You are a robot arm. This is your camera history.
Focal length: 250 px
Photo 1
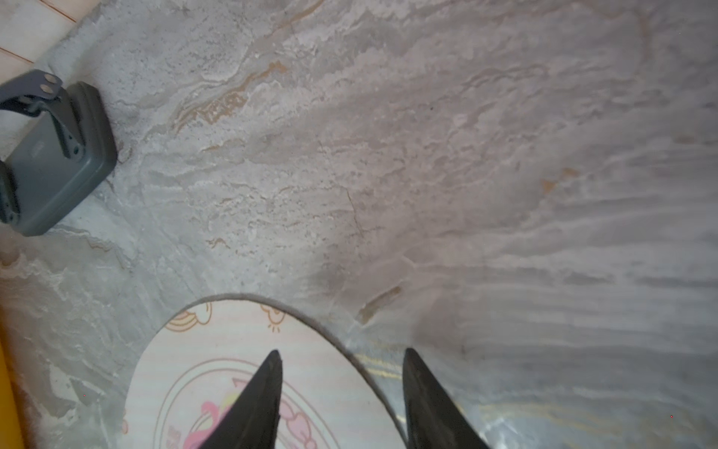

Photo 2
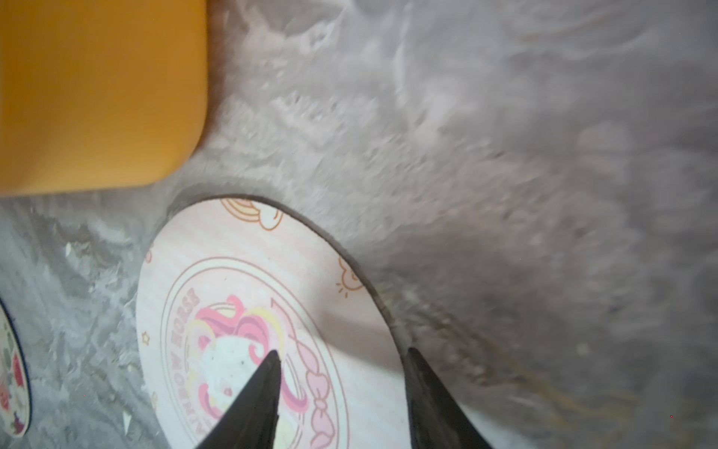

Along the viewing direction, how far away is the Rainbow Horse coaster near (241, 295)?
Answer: 0.128 m
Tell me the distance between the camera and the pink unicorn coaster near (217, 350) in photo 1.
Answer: 0.135 m
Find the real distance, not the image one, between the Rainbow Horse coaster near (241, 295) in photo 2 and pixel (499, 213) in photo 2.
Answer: 0.119 m
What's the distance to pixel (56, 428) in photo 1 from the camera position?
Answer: 0.181 m
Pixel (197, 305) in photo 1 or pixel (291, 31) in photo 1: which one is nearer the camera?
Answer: Pixel (291, 31) in photo 1
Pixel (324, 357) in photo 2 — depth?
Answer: 0.112 m
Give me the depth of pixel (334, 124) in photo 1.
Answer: 0.114 m
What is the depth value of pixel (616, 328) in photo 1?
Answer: 0.084 m
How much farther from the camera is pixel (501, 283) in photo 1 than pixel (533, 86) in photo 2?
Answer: 0.022 m
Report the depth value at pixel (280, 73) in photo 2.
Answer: 0.104 m
